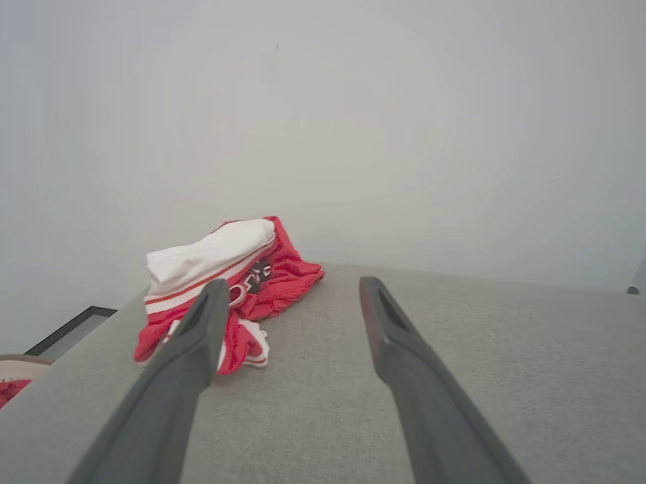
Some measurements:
Measured in 3D, the distance from point (x=301, y=24) to point (x=90, y=384) is 619 millimetres.
Measured in 3D, the distance from point (x=433, y=127) to point (x=582, y=140) is 263 millimetres.
Measured in 3D, the distance from point (x=603, y=119) to point (x=55, y=249) is 1264 millimetres.
The estimated depth of point (x=250, y=175) from the camera is 683 millimetres.
In camera coordinates, point (x=582, y=140) has a depth of 601 millimetres.
Point (x=301, y=24) sits 568 millimetres from the camera.
